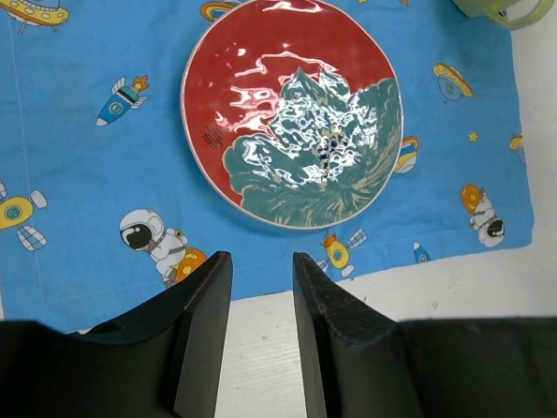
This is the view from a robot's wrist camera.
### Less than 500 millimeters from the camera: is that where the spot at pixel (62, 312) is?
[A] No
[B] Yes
B

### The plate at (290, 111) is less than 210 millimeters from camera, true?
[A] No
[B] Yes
A

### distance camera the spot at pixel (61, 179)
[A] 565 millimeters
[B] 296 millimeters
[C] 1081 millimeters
B

